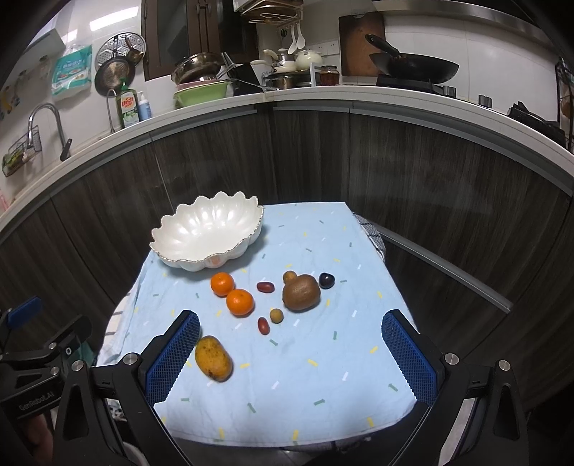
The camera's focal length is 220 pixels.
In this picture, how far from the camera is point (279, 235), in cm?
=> 53.3 cm, roughly.
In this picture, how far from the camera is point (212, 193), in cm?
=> 76.3 cm, roughly.
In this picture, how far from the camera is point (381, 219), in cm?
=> 58.9 cm, roughly.
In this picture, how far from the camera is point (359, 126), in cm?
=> 49.3 cm, roughly.
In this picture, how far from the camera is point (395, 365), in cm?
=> 25.9 cm, roughly.
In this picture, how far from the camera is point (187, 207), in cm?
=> 57.0 cm, roughly.
